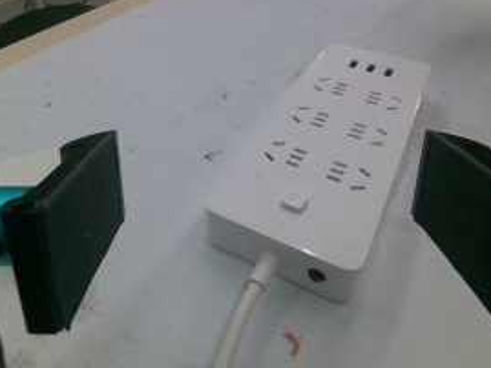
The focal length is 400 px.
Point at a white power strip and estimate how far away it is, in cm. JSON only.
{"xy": [296, 204], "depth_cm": 20.8}
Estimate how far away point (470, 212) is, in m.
0.09
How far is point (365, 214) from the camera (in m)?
0.20
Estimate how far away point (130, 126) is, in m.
0.31
